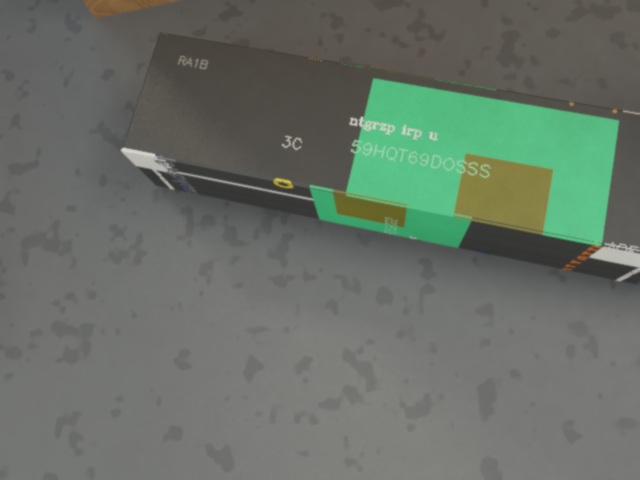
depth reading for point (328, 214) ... 22.1 centimetres
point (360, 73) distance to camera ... 20.5 centimetres
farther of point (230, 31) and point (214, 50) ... Point (230, 31)
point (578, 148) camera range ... 19.2 centimetres
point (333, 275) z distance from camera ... 22.5 centimetres
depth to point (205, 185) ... 22.2 centimetres
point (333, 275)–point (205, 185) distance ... 5.4 centimetres
